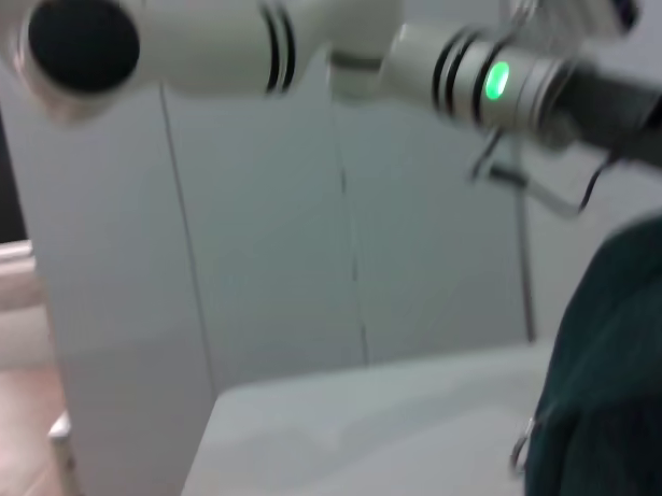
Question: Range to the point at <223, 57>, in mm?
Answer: 418mm

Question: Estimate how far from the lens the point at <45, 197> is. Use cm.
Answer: 156.2cm

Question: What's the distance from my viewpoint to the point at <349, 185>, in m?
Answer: 1.526m

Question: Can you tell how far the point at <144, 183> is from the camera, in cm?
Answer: 155.5cm

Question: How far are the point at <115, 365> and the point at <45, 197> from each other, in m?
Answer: 0.446m

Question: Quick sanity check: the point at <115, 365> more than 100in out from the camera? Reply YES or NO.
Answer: NO

